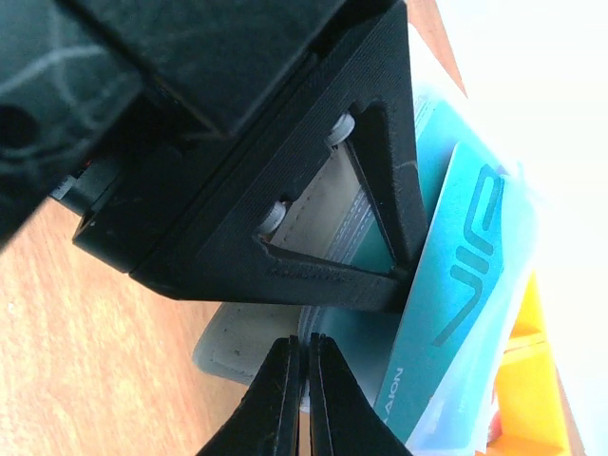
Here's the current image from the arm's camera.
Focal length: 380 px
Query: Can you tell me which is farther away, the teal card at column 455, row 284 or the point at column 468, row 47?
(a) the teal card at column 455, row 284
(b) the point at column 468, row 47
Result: b
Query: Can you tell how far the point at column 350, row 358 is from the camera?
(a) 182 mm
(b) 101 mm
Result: b
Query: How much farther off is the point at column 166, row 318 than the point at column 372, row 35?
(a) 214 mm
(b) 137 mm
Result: a
